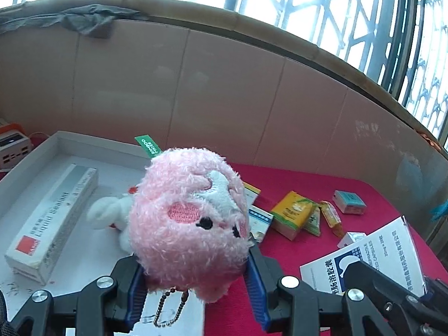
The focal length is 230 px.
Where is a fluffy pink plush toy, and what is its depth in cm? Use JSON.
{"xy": [183, 222], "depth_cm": 8.6}
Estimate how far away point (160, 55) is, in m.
0.36
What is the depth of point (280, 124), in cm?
46.7
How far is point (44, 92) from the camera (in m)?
0.35
